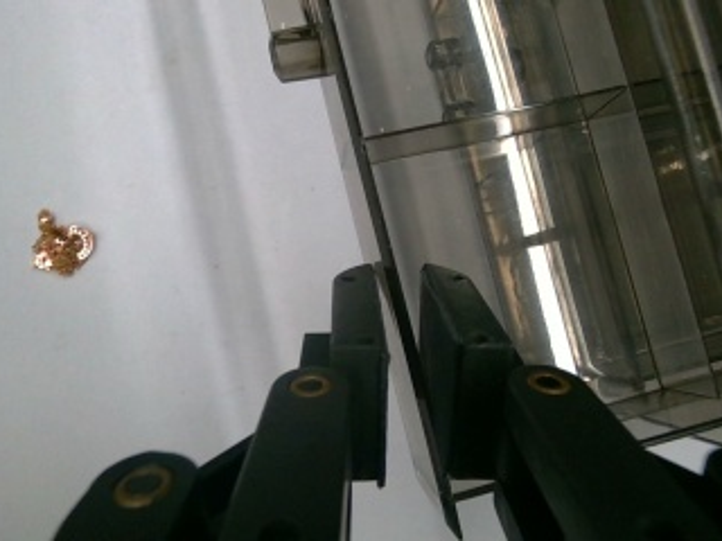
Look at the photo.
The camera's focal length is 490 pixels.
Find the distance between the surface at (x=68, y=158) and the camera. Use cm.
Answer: 18.0 centimeters
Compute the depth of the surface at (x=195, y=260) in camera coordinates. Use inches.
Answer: 7.2 inches
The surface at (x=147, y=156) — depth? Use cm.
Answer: 18.3 centimeters
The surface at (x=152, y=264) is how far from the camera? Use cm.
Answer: 18.0 centimeters
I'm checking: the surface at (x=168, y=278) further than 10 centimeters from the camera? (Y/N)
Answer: Y
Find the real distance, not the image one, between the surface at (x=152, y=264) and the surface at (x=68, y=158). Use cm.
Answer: 5.0 centimeters
